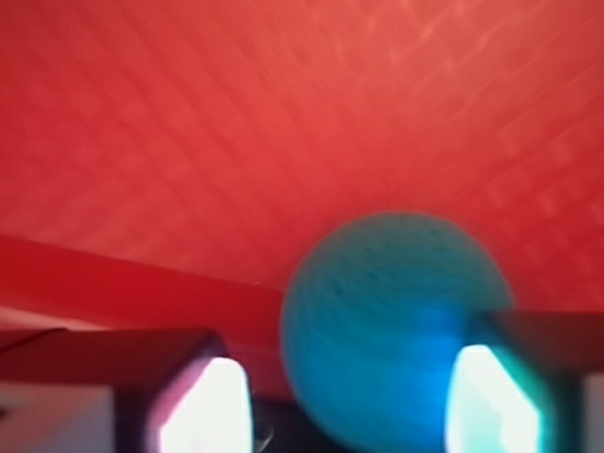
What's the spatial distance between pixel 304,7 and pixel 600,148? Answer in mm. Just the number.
79
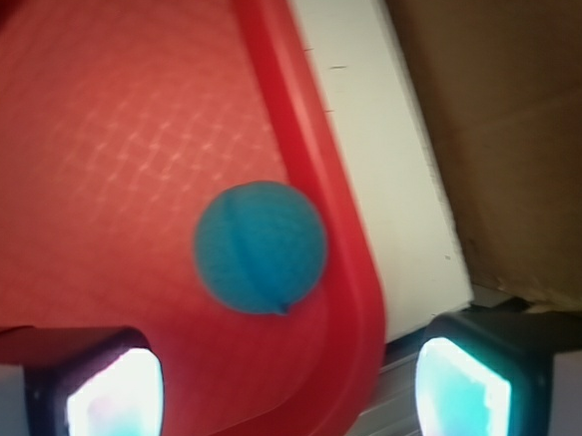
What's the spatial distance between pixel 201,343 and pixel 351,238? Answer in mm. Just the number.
69
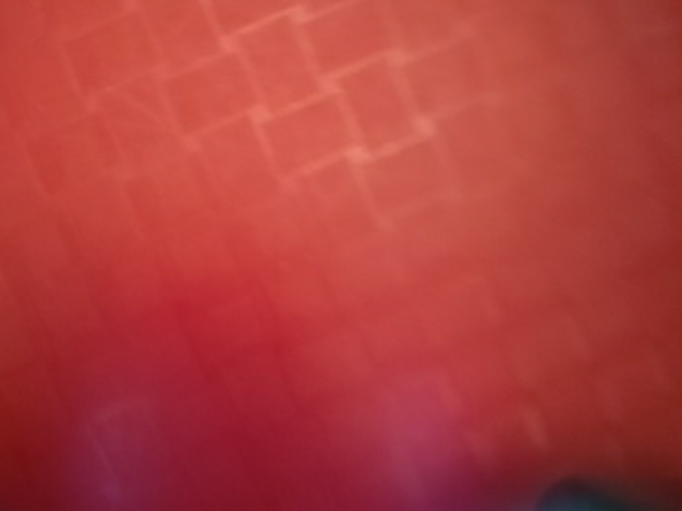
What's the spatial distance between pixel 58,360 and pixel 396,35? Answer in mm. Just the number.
65
